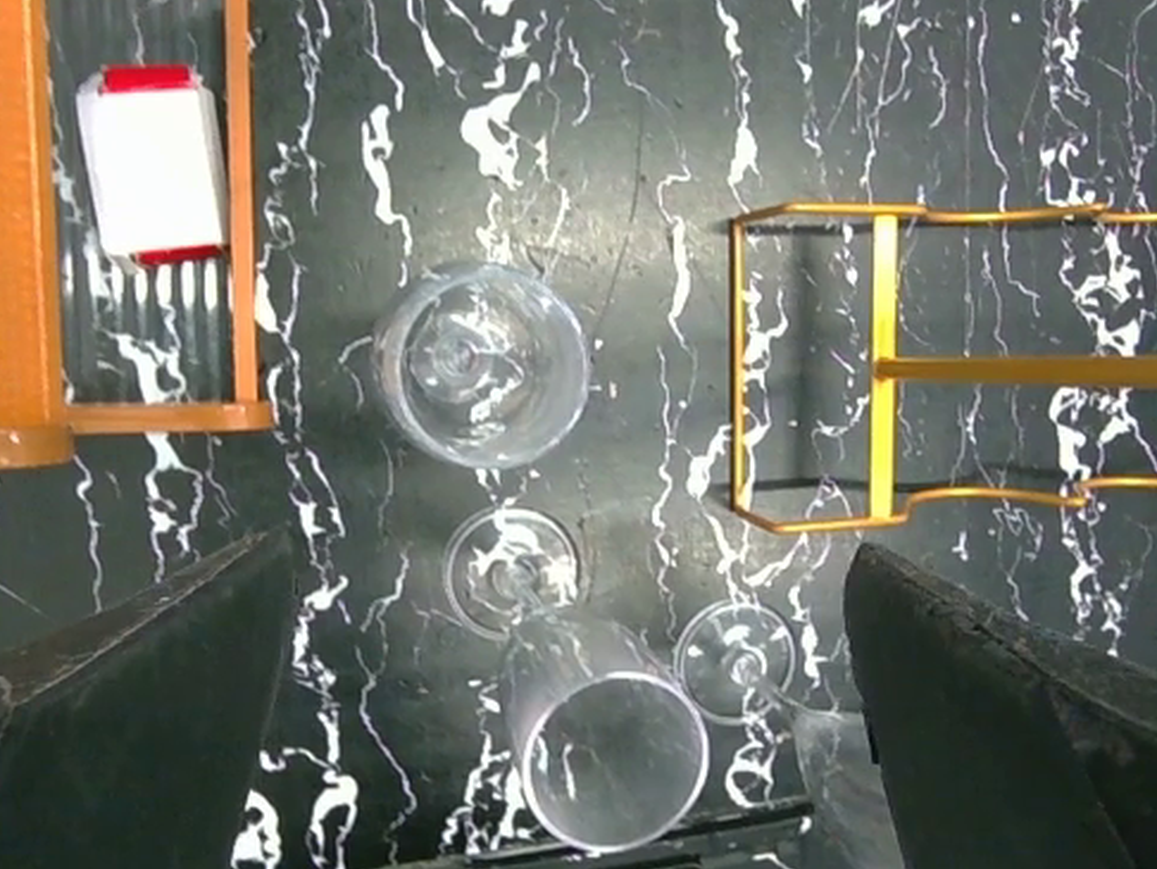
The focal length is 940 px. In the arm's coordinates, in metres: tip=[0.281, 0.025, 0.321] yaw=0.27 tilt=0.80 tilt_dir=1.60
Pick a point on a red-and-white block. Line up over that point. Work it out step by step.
Red-and-white block: pixel (155, 167)
Spot straight below the gripper: (466, 465)
Gap right in the image ≈ -0.110 m
Gap up in the image ≈ 0.109 m
Image right, in the arm's axes = (cos(yaw), sin(yaw)) = (cos(0.27), sin(0.27)) = (0.964, 0.267)
Image up, in the arm's axes = (-sin(yaw), cos(yaw)) = (-0.267, 0.964)
Move = gap right * image right + gap up * image up = -0.110 * (0.964, 0.267) + 0.109 * (-0.267, 0.964) = (-0.135, 0.076) m
Goal = tip + move = (0.281, 0.025) + (-0.135, 0.076) = (0.146, 0.101) m
Length of the move = sqrt((-0.135)^2 + 0.076^2) = 0.155 m
Lined up already (within 0.02 m)? 0.155 >= 0.02, so no
